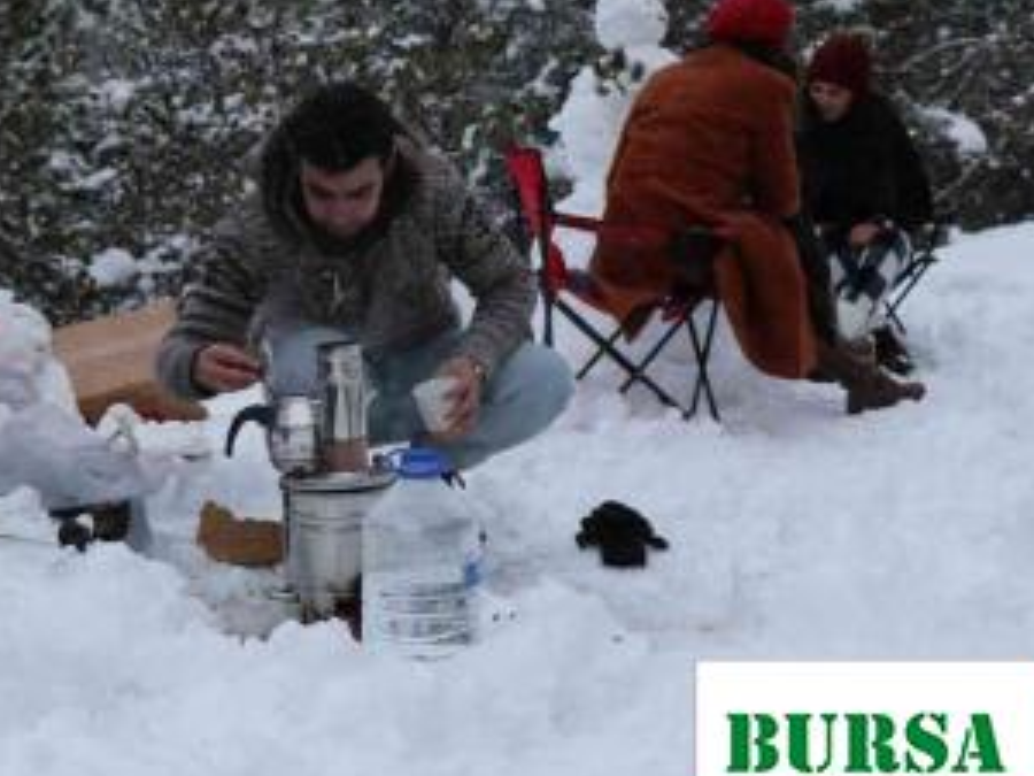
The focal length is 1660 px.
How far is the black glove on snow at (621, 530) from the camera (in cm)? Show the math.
Edges: (591, 509), (643, 566)
True size ~ 18.5 cm
Apparent size = sqrt((643 - 591)**2 + (566 - 509)**2) = 77 px
Depth = focal length * true size / apparent size = 1660 * 18.5 / 77 = 398.8 cm
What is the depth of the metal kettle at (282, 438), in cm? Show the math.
Edges: (225, 436), (319, 436)
True size ~ 20.3 cm
Apparent size = 319 - 225 = 94 px
Depth = focal length * true size / apparent size = 1660 * 20.3 / 94 = 358.5 cm
